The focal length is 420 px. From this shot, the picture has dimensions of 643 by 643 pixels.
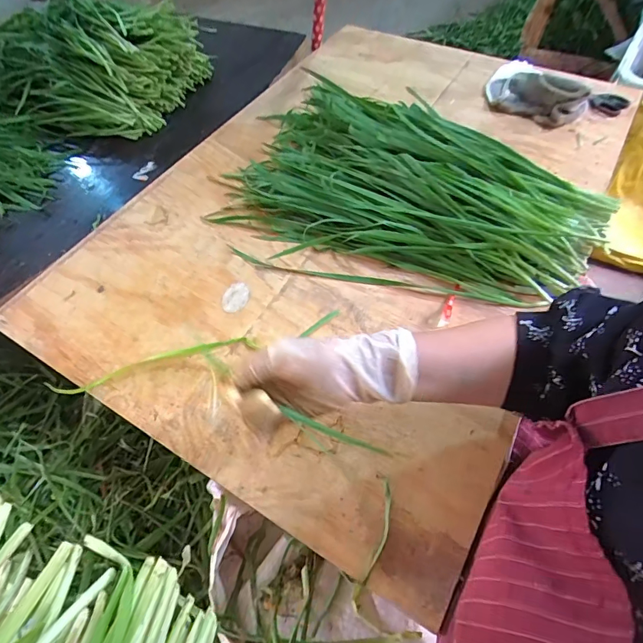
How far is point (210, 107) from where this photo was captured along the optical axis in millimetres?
882

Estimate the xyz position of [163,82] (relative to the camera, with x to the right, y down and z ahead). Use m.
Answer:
(-0.290, -0.438, 0.774)

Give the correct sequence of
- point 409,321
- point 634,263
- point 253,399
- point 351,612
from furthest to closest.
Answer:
point 634,263 → point 409,321 → point 351,612 → point 253,399

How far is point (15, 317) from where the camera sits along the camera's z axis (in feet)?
1.76

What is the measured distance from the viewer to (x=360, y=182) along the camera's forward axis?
0.59 meters

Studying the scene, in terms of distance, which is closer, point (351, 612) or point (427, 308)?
point (351, 612)

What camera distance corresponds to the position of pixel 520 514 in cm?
26.5

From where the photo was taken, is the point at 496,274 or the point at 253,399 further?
the point at 496,274

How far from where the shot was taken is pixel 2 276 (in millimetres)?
592

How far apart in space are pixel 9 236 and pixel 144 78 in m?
0.36

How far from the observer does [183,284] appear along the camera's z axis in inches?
21.62

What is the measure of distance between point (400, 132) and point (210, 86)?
513mm

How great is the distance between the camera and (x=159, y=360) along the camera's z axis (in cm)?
48.9

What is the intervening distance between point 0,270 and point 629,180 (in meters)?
1.50

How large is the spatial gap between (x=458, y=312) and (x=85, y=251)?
51.2 centimetres

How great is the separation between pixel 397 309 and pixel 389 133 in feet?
0.87

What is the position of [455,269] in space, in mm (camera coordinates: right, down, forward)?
(169, -65, 534)

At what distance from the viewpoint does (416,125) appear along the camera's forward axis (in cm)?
60.8

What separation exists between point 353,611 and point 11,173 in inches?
31.77

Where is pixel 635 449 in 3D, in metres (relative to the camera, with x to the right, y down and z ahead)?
(0.157, 0.064, 0.211)

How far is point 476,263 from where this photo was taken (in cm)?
52.6

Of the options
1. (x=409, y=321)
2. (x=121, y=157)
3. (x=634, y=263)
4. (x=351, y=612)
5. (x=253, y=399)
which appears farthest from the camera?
(x=634, y=263)

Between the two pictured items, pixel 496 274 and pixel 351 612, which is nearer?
pixel 351 612
